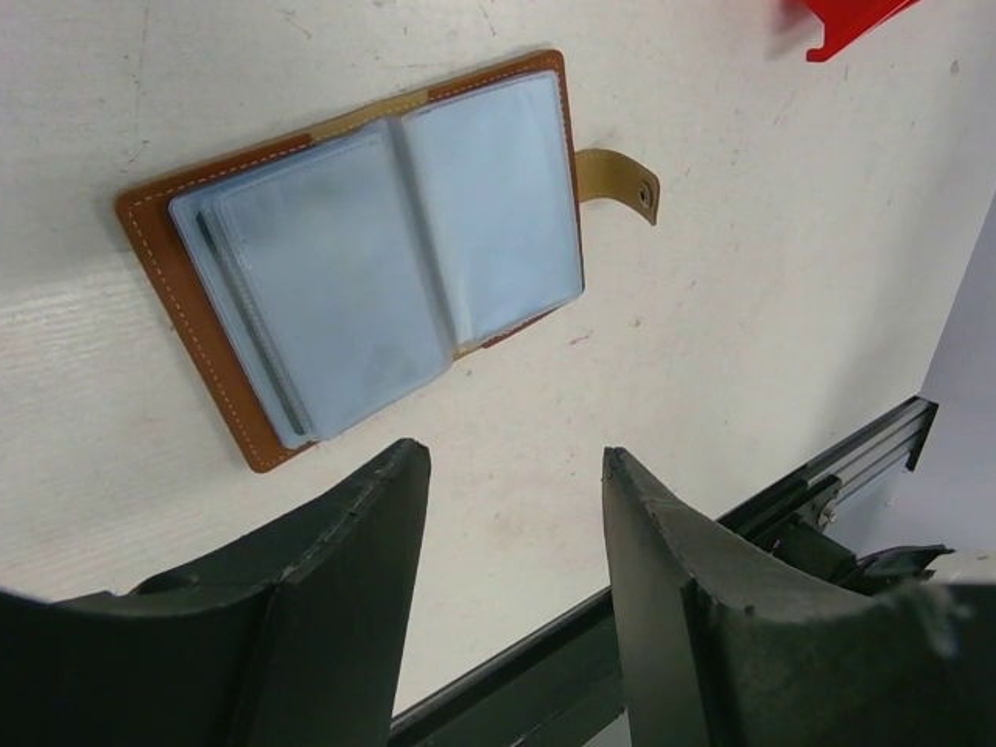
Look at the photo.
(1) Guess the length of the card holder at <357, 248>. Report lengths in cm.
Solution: 14.8 centimetres
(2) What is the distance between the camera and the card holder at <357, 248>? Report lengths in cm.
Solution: 21.9 centimetres
